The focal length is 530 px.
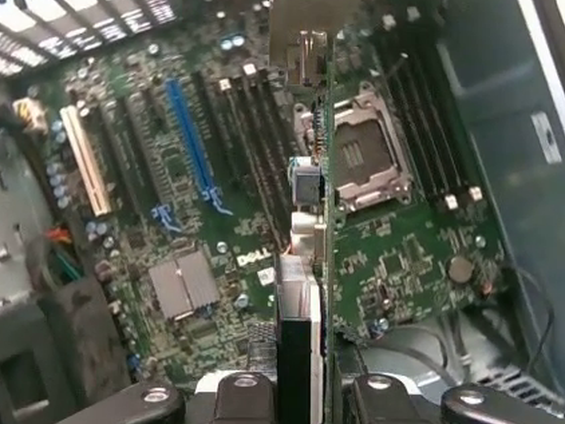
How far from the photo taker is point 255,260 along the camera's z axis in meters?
0.417

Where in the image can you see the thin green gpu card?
[301,294]

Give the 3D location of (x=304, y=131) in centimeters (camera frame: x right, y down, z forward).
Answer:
(1.7, -6.3, 41.1)

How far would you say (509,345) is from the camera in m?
0.441

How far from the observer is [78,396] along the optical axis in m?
0.310

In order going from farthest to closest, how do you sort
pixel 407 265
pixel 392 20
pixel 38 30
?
pixel 407 265, pixel 392 20, pixel 38 30

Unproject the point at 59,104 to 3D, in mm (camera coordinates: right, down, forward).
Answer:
(-175, -84, 406)

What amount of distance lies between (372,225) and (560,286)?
137mm

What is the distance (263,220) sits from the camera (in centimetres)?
41.6

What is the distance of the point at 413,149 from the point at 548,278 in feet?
0.442

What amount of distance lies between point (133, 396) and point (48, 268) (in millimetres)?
277

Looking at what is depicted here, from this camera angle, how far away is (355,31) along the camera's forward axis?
41.2 centimetres

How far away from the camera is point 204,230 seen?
0.414m

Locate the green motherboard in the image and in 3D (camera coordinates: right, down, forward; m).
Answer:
(418, 253), at (0.108, 0.032, 0.422)

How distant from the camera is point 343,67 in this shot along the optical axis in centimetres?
40.9

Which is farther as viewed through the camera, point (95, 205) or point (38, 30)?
point (95, 205)

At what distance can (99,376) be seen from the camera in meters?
0.341

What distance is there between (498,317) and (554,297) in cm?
7.5
